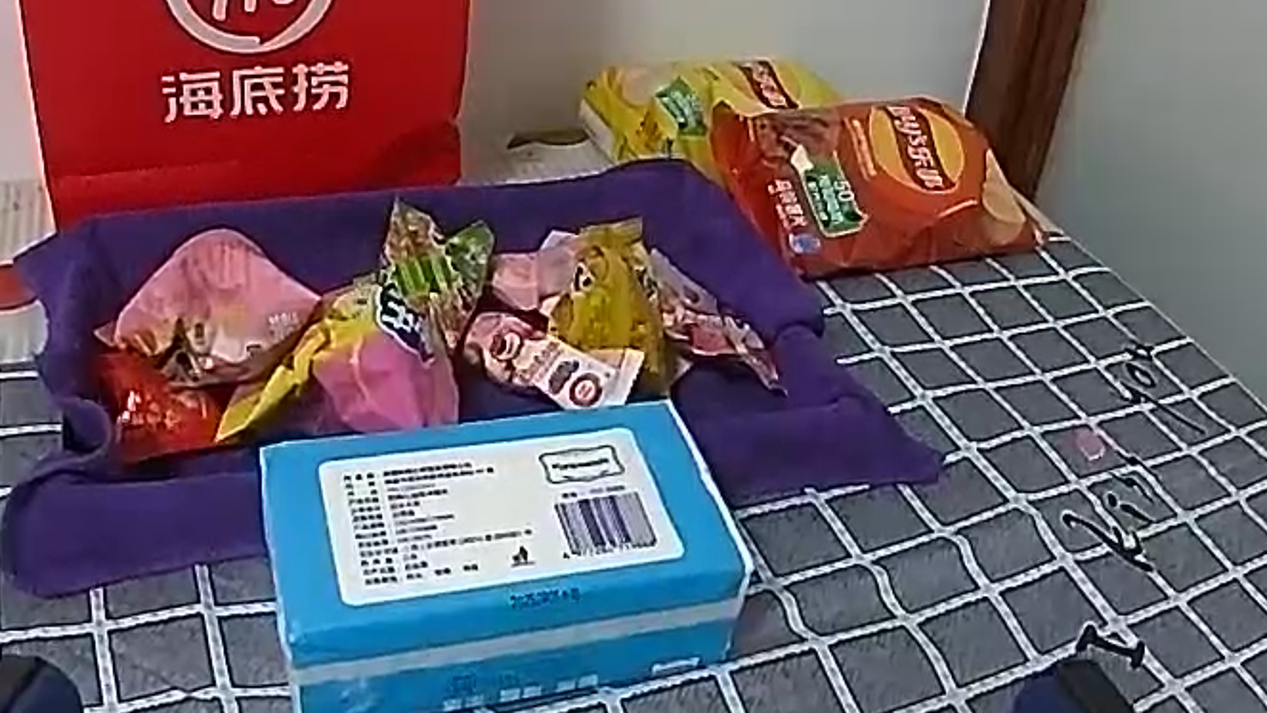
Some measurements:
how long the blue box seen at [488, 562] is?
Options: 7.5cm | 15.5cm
15.5cm
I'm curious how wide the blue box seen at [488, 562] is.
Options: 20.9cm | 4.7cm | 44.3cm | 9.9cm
9.9cm
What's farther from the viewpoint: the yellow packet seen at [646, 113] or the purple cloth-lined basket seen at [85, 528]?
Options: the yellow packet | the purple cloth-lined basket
the yellow packet
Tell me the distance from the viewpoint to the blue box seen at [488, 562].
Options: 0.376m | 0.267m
0.376m
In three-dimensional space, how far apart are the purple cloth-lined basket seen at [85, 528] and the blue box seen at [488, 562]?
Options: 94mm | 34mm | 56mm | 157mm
157mm
